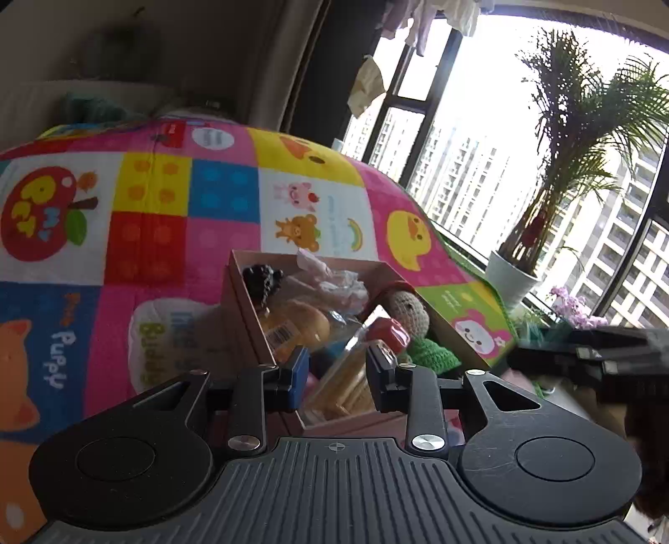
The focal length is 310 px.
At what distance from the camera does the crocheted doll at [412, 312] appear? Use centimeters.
approximately 28.1 cm
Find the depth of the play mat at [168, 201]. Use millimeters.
approximately 336 mm
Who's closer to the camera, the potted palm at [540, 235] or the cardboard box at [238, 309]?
the cardboard box
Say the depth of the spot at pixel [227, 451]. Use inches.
approximately 2.3 in
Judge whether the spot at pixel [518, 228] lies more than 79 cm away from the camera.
yes
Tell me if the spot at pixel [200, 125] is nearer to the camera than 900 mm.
yes
